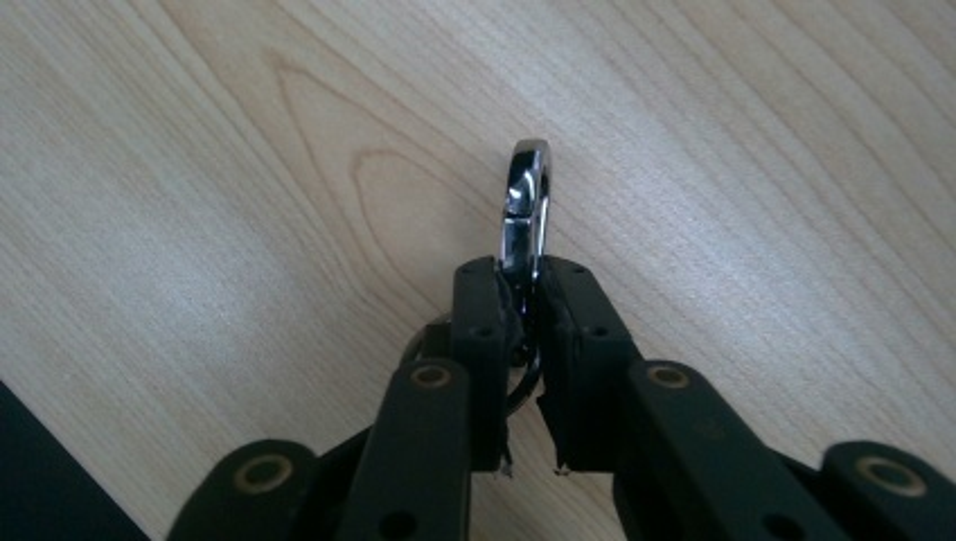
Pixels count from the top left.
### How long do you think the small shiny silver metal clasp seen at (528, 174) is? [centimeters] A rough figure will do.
3

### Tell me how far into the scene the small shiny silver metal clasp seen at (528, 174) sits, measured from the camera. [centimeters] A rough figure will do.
8

